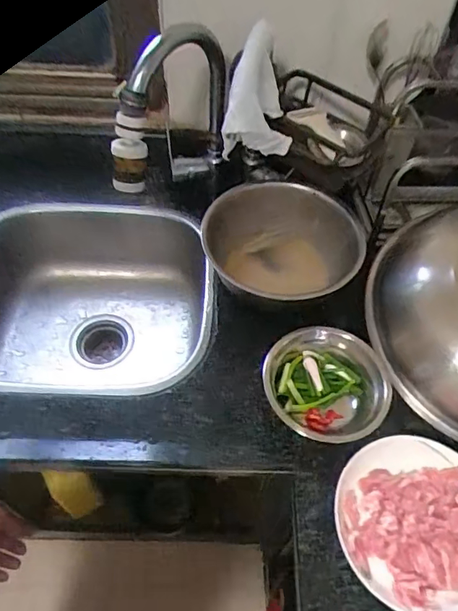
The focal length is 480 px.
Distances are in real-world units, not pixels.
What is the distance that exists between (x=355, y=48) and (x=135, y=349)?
62.7cm

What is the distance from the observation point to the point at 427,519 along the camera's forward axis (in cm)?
53.7

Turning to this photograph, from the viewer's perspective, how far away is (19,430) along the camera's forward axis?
0.60m

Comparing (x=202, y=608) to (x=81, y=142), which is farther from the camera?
(x=202, y=608)

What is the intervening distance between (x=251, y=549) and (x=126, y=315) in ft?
2.50

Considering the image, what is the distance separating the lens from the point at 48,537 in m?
1.24

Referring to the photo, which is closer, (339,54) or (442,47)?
(442,47)

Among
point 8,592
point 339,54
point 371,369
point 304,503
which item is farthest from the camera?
point 8,592

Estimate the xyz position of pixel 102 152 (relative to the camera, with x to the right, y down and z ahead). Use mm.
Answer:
(-222, -268, 846)

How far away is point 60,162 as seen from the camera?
863 mm

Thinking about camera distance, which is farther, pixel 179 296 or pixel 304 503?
pixel 179 296

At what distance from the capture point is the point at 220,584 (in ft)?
4.02

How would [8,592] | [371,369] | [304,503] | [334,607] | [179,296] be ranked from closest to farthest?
[334,607] < [304,503] < [371,369] < [179,296] < [8,592]

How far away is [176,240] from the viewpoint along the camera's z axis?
2.890ft

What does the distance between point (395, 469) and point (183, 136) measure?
612mm

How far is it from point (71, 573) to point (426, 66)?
134.9 centimetres

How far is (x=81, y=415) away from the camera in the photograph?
0.61 m

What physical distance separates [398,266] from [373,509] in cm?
33.2

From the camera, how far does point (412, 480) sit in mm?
567

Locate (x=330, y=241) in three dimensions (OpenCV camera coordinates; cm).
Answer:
(16.2, -10.2, 77.1)

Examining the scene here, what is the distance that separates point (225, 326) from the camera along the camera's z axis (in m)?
0.71

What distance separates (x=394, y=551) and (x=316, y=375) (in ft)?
0.70

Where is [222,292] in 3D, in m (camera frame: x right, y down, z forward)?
(-0.009, -0.020, 0.727)
